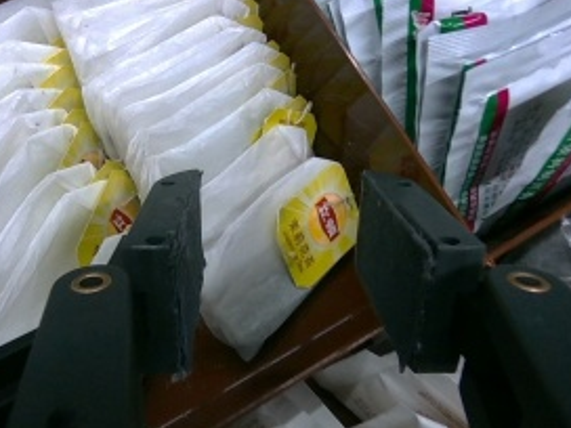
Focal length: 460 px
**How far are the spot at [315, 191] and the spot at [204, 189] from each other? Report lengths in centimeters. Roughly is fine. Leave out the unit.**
3

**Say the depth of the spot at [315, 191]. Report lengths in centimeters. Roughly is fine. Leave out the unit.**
13

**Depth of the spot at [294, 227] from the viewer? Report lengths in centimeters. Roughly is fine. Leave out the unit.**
13

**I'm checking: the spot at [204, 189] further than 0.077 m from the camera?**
yes

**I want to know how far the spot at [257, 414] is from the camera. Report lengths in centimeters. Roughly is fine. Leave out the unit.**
11

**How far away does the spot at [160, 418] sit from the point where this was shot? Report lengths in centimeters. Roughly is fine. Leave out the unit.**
11

